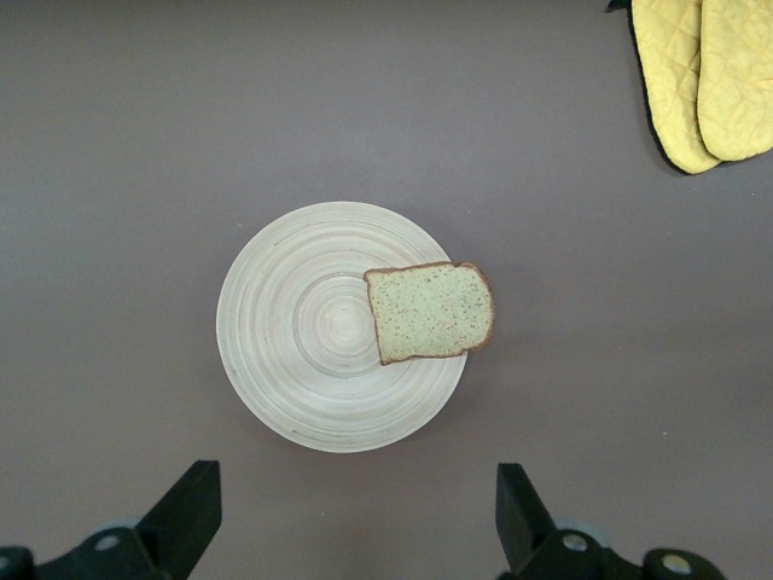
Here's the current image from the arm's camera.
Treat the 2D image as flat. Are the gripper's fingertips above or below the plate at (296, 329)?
below
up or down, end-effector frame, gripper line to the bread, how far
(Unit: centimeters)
1.5 up
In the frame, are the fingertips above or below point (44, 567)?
above
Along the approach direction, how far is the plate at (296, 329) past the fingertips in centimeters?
41.2
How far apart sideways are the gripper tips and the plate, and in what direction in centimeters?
10.6 left
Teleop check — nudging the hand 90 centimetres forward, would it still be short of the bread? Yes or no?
no
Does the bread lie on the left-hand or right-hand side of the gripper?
right
